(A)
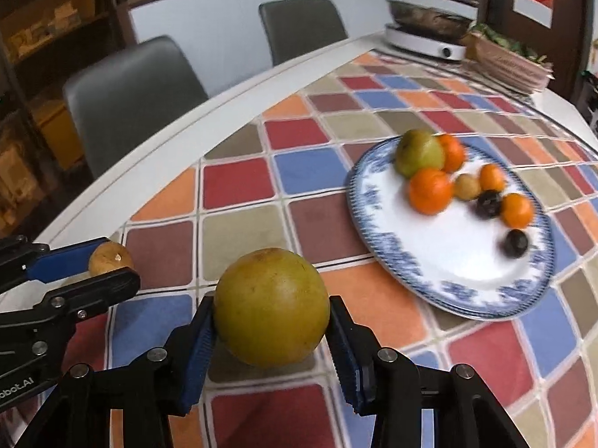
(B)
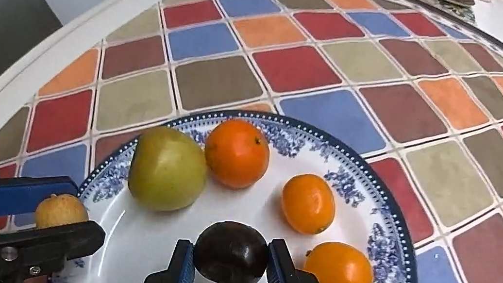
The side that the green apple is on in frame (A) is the right.
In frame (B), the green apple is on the left.
